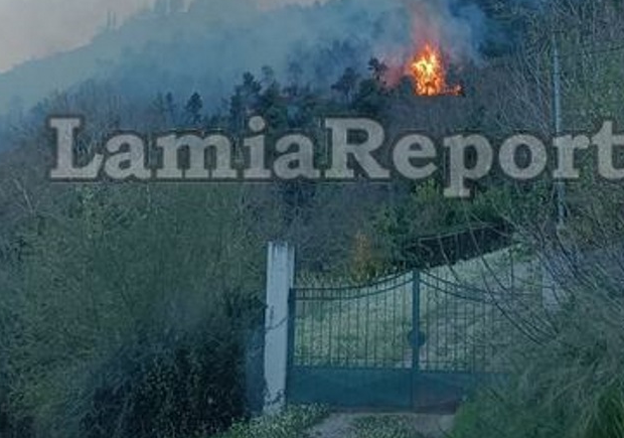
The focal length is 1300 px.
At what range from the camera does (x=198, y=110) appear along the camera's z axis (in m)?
36.6

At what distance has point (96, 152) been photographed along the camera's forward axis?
73.7 ft

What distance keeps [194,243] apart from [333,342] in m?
3.55

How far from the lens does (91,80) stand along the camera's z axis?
130 ft

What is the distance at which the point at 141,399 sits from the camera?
17617mm

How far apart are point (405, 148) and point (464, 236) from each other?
2.17 metres

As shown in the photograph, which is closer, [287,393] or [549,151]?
[549,151]

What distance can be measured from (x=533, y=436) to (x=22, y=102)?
122ft

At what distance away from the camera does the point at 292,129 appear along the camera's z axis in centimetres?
3090

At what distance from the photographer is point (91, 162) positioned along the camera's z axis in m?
22.2

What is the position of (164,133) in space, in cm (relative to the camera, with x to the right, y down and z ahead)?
(-262, -152, 2332)

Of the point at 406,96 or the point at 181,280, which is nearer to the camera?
the point at 181,280

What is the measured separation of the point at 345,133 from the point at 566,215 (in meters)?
13.0

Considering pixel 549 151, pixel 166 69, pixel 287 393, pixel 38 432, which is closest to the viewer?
pixel 549 151

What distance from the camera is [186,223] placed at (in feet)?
64.1

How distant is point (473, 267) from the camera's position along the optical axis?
51.9 ft

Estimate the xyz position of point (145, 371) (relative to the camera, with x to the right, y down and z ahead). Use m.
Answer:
(-2.22, 2.03, 17.59)

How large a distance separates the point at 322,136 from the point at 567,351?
57.2 feet

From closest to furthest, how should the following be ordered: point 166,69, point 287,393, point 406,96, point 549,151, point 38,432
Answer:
1. point 549,151
2. point 287,393
3. point 38,432
4. point 406,96
5. point 166,69

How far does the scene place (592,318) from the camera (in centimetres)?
897

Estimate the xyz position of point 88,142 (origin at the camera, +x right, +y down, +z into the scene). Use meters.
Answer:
(-4.20, -1.44, 24.73)

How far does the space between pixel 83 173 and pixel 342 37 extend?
2133 centimetres

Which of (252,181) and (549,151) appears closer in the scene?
(549,151)
